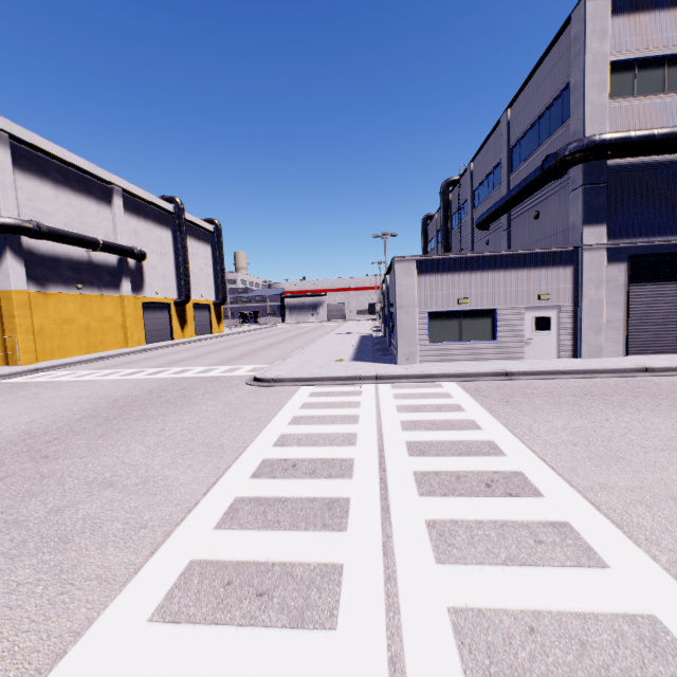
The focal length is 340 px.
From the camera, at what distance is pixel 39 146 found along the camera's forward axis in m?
23.6

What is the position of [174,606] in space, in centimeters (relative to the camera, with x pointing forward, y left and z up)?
(348, 169, -276)

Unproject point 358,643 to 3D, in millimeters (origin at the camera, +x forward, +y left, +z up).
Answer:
(3002, -174, -2706)

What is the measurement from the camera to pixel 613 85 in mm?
14195

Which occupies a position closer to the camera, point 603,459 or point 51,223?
point 603,459

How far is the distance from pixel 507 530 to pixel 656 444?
4703mm

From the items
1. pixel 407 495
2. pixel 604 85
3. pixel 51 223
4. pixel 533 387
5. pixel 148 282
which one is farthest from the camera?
pixel 148 282

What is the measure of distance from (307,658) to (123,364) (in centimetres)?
2432

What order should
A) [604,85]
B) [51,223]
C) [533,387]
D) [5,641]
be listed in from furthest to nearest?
[51,223]
[604,85]
[533,387]
[5,641]

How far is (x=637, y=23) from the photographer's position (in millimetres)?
13805

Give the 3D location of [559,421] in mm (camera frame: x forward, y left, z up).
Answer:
(8203, -5345, -2012)

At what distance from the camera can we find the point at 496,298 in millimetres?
15281

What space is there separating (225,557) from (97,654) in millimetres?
1365

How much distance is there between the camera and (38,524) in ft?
16.5

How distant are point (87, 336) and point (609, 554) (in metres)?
34.0

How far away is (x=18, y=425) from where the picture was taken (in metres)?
9.99

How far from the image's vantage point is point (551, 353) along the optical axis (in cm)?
1532

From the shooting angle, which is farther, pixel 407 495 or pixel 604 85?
pixel 604 85

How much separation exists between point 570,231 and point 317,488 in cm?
1627

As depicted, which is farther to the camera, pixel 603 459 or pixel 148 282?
pixel 148 282

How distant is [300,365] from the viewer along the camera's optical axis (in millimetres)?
16938

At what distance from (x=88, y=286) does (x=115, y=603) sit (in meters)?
31.7

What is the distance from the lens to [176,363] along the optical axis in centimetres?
2192
